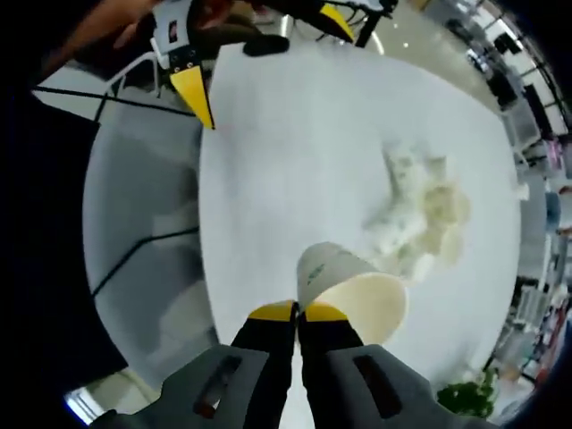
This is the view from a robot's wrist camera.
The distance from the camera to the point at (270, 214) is 0.29 meters.
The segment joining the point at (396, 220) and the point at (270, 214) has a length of 0.19 meters.
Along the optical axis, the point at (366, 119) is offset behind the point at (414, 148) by 0.05 meters.
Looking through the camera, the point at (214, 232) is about 0.28 meters away.
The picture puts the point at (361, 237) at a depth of 0.30 meters.
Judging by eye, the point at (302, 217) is 0.29 meters from the camera.
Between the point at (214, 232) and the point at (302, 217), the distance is 0.14 meters.
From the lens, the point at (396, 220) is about 0.25 meters away.
